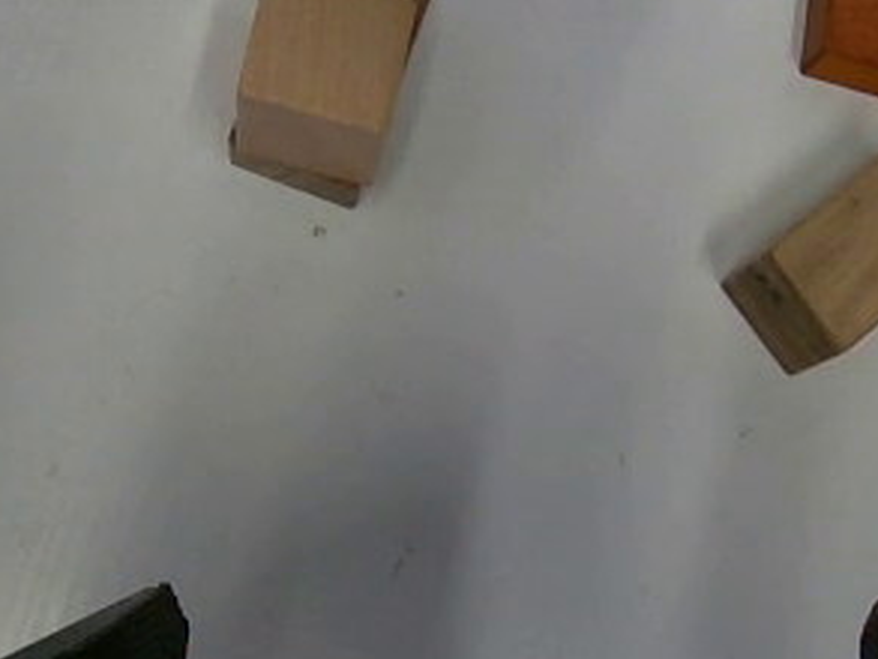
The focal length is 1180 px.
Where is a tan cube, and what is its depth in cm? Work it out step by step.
Location: (328, 58)
Opposite edges: (242, 63), (394, 101)
Apparent span = √((394 − 242)² + (101 − 63)²) = 157 px
True span ≈ 2.9 cm
Depth = focal length × true span ÷ apparent span = 1180 × 2.9 ÷ 157 = 21.8 cm
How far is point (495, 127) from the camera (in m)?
0.281
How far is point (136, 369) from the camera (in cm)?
25.3
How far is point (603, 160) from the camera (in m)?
0.288
